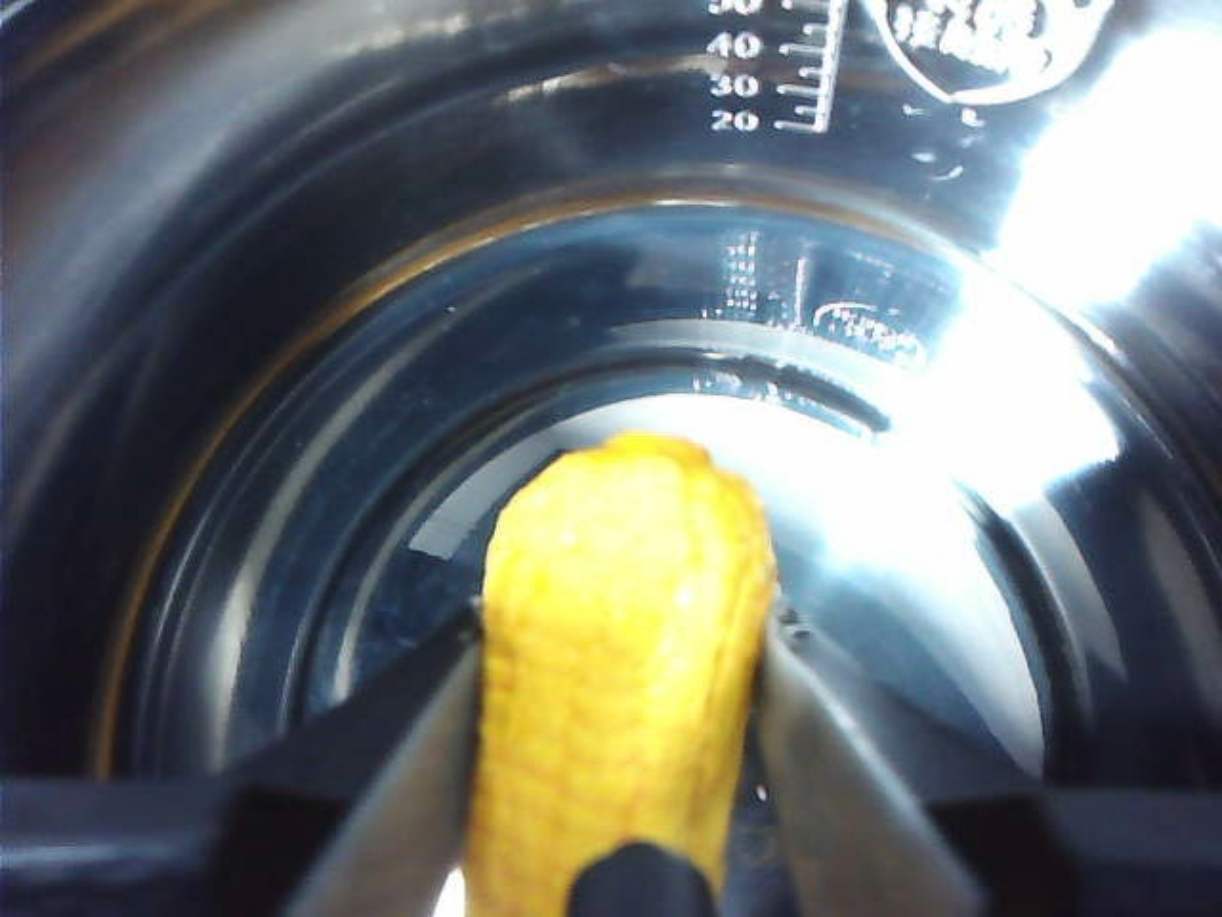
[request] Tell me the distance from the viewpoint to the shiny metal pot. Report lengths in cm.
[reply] 13.7
